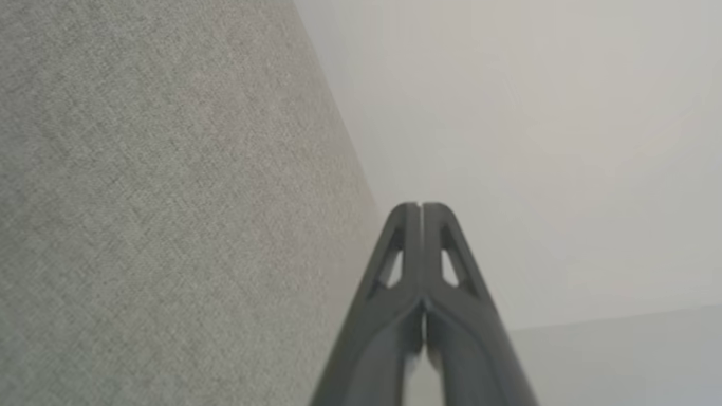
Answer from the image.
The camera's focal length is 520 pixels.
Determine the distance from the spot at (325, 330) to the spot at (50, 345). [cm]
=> Roughly 18 cm in a straight line.
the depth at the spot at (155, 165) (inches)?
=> 9 in or so.
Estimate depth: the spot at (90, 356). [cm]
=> 18 cm.
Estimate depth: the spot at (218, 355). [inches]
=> The spot at (218, 355) sits about 9 in away.
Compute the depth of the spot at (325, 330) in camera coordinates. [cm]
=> That's 33 cm.
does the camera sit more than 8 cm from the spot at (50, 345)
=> Yes
